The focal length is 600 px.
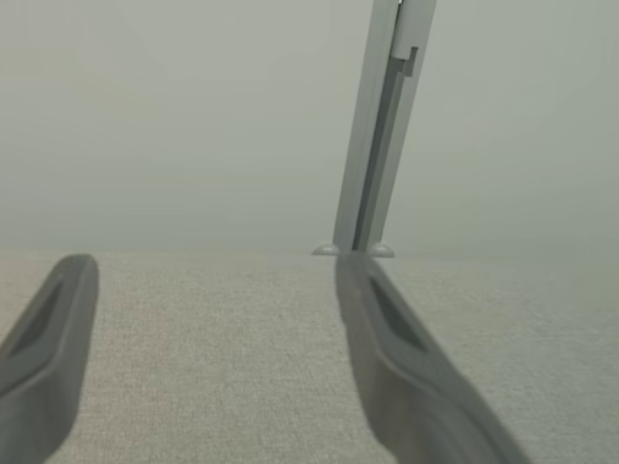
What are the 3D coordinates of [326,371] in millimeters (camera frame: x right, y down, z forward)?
(9, 77, 336)

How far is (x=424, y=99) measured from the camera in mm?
751

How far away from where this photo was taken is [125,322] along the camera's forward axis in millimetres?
352

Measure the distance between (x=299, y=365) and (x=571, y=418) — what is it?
14.5cm

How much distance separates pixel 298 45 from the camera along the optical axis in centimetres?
68.3

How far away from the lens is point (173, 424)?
0.916 feet

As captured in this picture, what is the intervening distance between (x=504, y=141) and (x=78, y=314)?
2.524 feet

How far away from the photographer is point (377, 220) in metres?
0.809

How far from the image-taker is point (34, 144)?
659mm

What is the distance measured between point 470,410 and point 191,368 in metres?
0.265

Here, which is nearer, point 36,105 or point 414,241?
point 36,105

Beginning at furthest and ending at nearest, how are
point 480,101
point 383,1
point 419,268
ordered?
point 480,101
point 383,1
point 419,268

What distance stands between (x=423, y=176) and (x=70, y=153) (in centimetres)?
44.0

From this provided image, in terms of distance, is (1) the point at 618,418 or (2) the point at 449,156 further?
(2) the point at 449,156

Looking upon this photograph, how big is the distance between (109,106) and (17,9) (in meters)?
0.139

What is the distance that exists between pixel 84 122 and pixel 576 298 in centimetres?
52.2

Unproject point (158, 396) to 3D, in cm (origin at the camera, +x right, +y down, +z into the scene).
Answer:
(-7.6, 8.4, 29.7)

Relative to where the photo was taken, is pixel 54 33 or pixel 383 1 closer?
pixel 54 33

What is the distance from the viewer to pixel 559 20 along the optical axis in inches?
29.13

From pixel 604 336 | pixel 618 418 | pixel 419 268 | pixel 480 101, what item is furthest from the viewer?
pixel 480 101

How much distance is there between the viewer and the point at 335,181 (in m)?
0.762

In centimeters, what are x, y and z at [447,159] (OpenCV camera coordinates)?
(17.3, -9.2, 79.1)

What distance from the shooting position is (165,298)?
38.9cm
